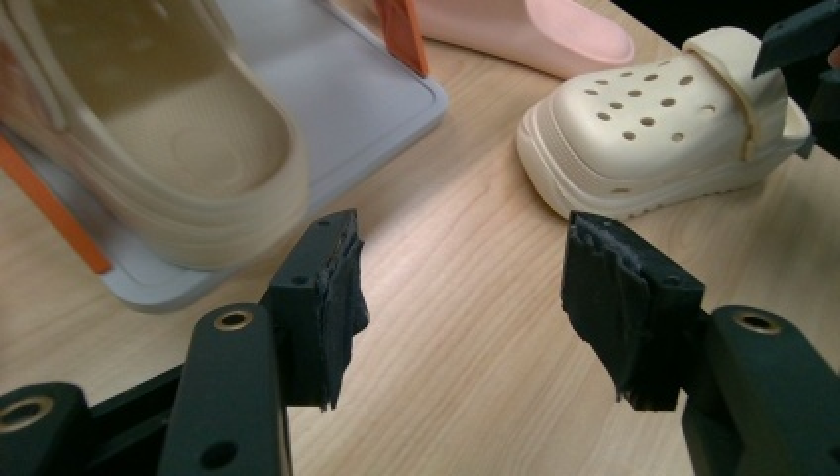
Input: need width of the cream clog at (648,135)
A) 18 centimeters
B) 10 centimeters
Output: B) 10 centimeters
Input: wondering how long the cream clog at (648,135) is
A) 16 centimeters
B) 8 centimeters
Output: A) 16 centimeters
Input: What is the distance between the camera and the cream clog at (648,135)?
A) 26 centimeters
B) 121 centimeters
C) 72 centimeters
D) 43 centimeters
Output: A) 26 centimeters
